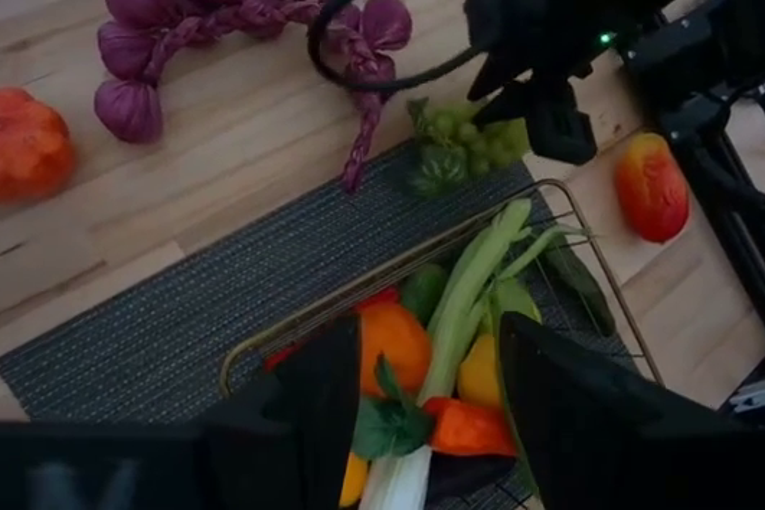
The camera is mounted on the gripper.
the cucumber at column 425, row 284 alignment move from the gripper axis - Right 2 cm, down 11 cm
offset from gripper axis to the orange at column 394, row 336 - Left 1 cm, down 11 cm
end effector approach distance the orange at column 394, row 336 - 20 cm
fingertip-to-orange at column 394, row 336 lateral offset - Left 1 cm
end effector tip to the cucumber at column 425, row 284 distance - 30 cm
